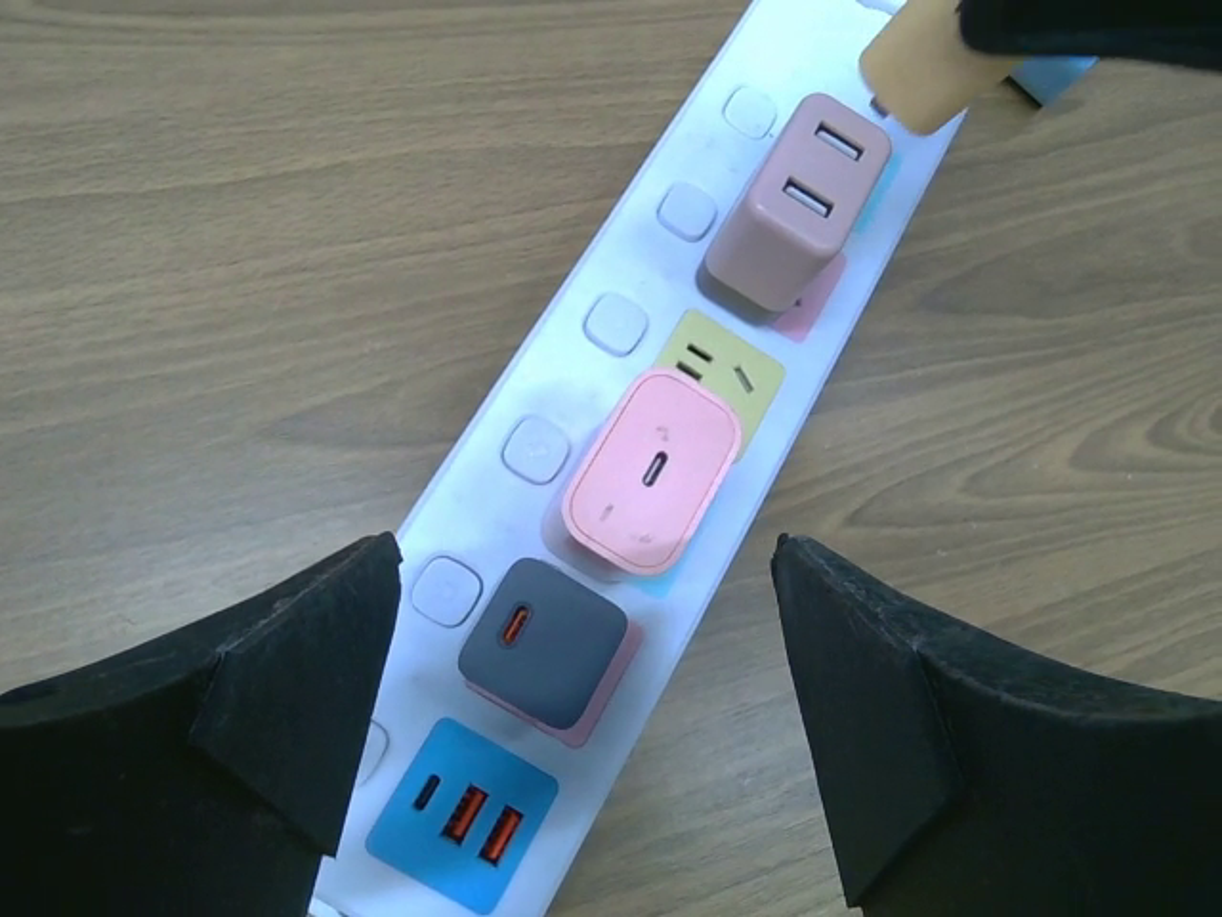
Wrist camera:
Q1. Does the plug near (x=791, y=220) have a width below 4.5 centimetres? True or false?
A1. True.

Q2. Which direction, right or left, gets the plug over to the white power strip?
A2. Left.

